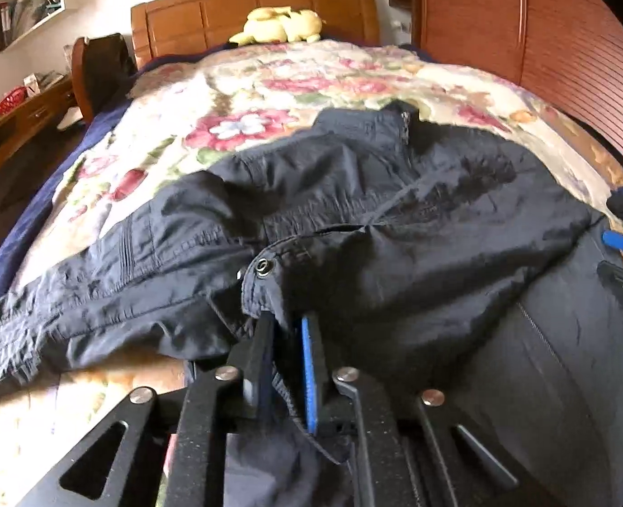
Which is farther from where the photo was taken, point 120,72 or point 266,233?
point 120,72

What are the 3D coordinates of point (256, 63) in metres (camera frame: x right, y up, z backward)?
(-0.204, 0.754, -0.905)

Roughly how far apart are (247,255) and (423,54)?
142.5 centimetres

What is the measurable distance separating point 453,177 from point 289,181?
0.569 feet

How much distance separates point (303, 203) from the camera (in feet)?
0.86

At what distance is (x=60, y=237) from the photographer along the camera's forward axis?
264 millimetres

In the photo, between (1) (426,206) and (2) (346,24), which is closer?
(1) (426,206)

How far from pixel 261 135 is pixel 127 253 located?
29.2cm

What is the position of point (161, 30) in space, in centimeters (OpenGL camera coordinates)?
(-76.5, 119.6, -96.5)

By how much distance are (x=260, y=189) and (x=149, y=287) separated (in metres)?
0.14

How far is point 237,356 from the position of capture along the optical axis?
88 mm

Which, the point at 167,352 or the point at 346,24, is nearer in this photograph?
the point at 167,352

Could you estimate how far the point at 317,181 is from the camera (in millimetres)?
283

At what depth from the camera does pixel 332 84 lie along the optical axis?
0.62m

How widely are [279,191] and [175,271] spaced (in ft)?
0.43

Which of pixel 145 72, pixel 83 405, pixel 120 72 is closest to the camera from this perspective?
pixel 83 405

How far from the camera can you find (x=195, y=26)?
1.01 m

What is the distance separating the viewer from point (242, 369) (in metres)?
0.08

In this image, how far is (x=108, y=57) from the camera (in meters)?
0.69

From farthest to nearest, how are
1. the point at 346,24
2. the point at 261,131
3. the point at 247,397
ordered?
1. the point at 346,24
2. the point at 261,131
3. the point at 247,397

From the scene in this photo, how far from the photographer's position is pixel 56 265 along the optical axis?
211 millimetres

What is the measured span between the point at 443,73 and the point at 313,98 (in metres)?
0.53

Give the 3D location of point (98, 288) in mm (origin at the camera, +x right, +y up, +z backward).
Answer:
(-188, -31, -194)
